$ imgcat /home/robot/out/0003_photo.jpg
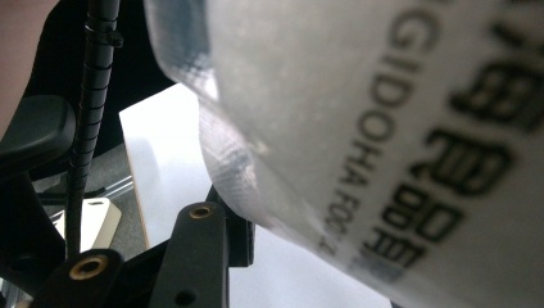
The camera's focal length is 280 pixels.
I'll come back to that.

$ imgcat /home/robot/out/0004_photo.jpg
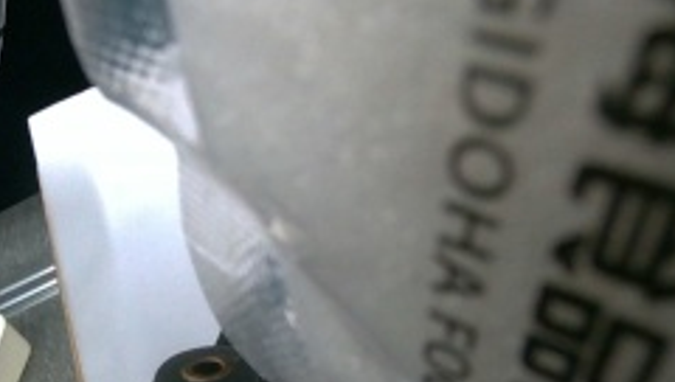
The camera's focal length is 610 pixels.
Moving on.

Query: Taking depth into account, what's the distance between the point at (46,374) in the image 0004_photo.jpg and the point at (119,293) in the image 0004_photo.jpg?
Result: 1020 mm
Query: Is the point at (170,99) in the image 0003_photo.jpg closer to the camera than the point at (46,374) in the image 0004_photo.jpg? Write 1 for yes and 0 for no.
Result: 1
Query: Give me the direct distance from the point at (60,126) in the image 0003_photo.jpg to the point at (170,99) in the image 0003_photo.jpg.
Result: 159 mm
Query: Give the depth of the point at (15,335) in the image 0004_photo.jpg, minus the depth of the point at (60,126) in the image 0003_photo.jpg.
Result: 931 mm
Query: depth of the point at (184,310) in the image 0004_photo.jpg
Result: 249 mm
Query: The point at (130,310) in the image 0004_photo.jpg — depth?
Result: 256 mm
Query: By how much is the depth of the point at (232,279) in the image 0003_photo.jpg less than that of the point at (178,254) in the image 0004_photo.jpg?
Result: 70 mm
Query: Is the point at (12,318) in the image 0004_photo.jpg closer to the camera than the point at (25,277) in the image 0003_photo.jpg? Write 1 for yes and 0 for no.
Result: 0
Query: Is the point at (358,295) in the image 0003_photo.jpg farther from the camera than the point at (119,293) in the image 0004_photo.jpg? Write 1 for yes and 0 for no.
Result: 0
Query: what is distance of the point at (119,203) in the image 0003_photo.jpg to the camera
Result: 1206 mm
